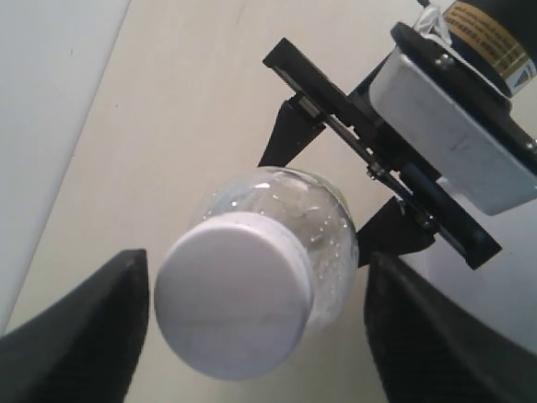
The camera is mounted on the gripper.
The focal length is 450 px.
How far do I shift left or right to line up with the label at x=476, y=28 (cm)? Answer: From here, 10.1 cm right.
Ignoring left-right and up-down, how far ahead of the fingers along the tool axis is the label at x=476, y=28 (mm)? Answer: 122 mm ahead.
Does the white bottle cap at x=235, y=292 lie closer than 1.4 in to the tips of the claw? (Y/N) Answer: Y
